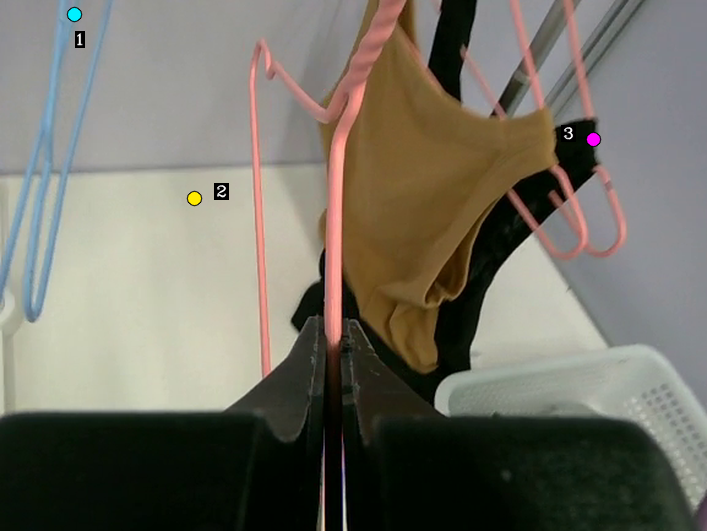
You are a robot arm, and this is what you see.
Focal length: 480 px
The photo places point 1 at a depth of 18.5 inches.
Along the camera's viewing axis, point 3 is 13.8 inches out.
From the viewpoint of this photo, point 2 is 26.2 inches away.
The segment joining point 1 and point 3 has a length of 19.5 inches.
